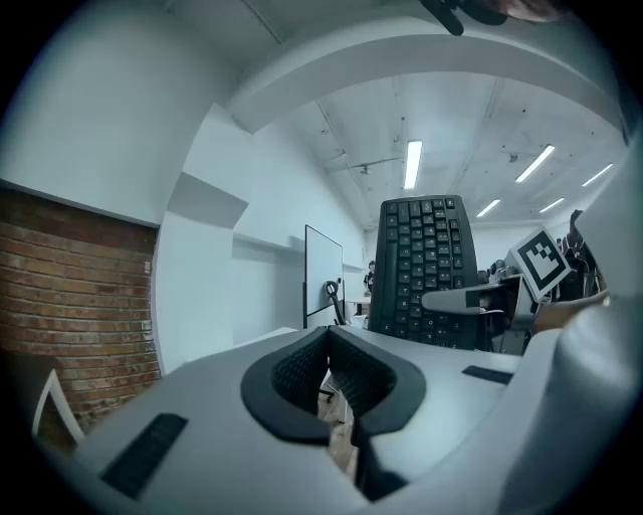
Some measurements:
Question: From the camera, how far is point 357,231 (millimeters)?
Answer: Around 4275 millimeters.

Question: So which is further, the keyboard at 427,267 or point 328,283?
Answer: Point 328,283.

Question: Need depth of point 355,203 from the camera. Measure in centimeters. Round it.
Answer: Around 376 centimeters.

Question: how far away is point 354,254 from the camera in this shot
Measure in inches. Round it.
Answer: Around 149 inches.

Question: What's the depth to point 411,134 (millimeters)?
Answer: Around 1737 millimeters.

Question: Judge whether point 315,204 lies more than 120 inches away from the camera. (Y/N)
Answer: N.

